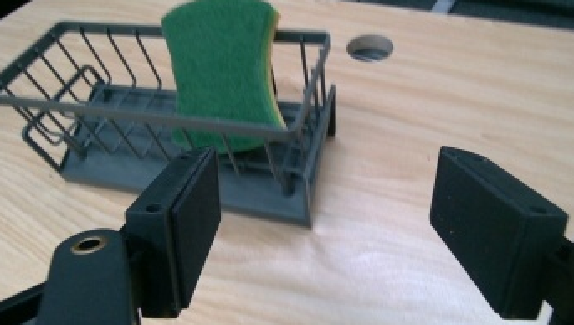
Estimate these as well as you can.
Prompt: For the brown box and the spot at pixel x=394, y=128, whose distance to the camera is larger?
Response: brown box not found

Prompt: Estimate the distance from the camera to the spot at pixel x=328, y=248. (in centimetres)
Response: 25.7 cm

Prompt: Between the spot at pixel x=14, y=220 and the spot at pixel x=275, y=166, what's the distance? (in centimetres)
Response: 24.1 cm

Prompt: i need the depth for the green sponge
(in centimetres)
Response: 23.1 cm

